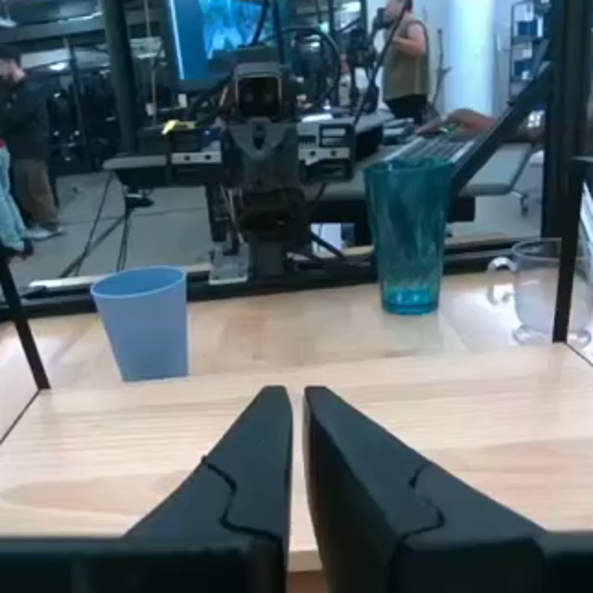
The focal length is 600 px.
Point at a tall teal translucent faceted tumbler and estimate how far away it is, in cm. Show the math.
Position in the image: (407, 185)
Edges: (408, 161), (408, 313)
Apparent span = 313 - 161 = 152 px
Physical span ≈ 16.1 cm
Distance = focal length * physical span / apparent span = 600 * 16.1 / 152 = 63.6 cm
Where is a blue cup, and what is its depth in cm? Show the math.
Position in the image: (140, 297)
Edges: (106, 326), (186, 321)
Apparent span = sqrt((186 - 106)^2 + (326 - 321)^2) = 80 px
Physical span ≈ 6.7 cm
Distance = focal length * physical span / apparent span = 600 * 6.7 / 80 = 50.2 cm
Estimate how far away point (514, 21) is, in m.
3.374
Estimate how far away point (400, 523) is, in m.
0.060
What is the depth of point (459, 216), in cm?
98.4
